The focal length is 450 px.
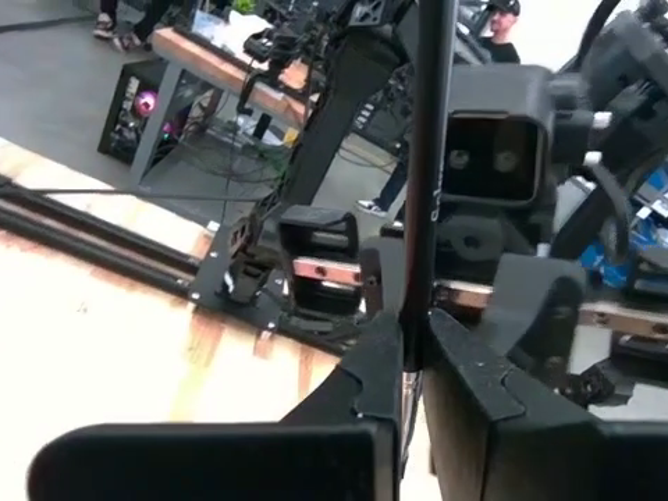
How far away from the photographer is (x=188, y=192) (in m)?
2.20

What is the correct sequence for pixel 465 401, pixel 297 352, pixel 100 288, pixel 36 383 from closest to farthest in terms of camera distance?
pixel 465 401 → pixel 36 383 → pixel 100 288 → pixel 297 352

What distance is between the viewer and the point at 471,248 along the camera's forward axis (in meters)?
0.19

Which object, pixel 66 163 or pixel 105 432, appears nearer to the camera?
pixel 105 432

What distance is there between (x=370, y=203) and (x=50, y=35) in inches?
102.68

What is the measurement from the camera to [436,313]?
3.95 inches

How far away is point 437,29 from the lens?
3.11 inches

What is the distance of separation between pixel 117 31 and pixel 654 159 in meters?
4.57

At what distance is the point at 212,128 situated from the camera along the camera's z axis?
9.366 ft

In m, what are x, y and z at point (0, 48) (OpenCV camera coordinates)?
(-1.990, -1.215, 2.876)

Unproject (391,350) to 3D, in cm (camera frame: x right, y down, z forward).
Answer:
(1.1, 1.8, 8.1)

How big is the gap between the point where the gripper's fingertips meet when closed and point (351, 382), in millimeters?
43

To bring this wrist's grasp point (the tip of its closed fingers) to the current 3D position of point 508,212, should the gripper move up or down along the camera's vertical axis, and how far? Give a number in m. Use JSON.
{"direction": "up", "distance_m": 0.036}

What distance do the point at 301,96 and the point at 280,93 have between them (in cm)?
10.3

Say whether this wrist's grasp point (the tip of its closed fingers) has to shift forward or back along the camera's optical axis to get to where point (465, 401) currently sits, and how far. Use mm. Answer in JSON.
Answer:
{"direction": "back", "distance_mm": 43}

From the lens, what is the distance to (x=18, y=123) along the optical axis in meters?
2.34

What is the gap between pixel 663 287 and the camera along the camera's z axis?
0.16 m

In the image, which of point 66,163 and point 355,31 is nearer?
point 355,31

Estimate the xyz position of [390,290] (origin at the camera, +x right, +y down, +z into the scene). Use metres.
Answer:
(0.022, 0.015, 0.173)

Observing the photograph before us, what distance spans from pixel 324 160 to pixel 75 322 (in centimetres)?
33.0

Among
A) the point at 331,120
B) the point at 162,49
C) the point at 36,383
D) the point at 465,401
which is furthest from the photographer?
the point at 162,49

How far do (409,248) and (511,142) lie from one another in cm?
9.7

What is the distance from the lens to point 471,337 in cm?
8.6

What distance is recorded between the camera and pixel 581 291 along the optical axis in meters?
0.15

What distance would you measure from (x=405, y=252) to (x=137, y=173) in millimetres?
2111

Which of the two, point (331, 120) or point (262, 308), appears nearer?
point (331, 120)

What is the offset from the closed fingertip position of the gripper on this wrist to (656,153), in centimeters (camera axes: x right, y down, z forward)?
(13.7, -6.7, 9.7)
